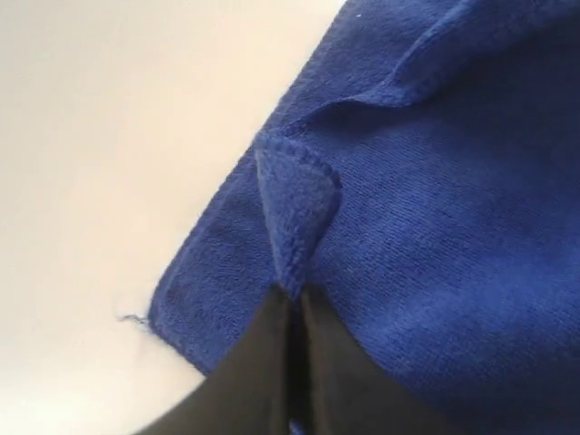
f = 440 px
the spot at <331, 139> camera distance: 0.172 m
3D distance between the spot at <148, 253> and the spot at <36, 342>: 0.065 m
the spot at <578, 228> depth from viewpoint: 0.141 m
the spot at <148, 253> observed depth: 0.198 m
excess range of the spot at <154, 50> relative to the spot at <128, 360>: 0.048 m
